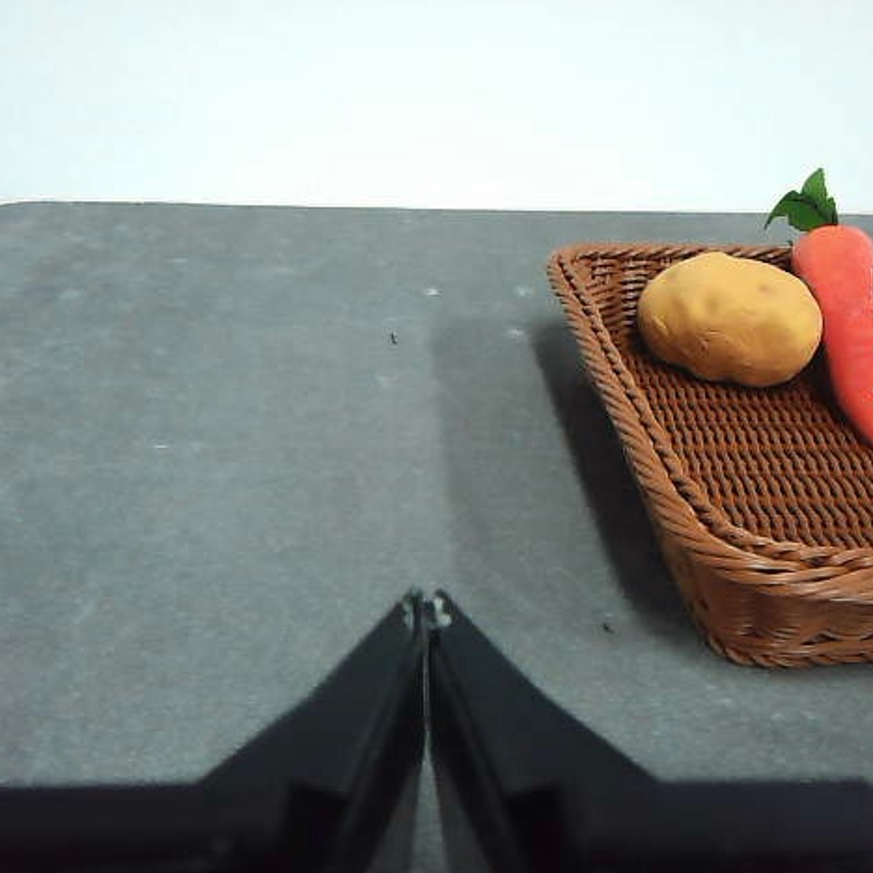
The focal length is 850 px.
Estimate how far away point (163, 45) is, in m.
0.655
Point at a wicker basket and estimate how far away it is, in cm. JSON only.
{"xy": [816, 549], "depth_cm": 24.7}
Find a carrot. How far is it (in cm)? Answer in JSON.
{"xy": [836, 252], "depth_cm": 44.4}
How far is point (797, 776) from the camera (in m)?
0.252
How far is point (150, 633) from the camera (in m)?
0.289
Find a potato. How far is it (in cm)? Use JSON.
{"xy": [730, 318], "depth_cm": 41.2}
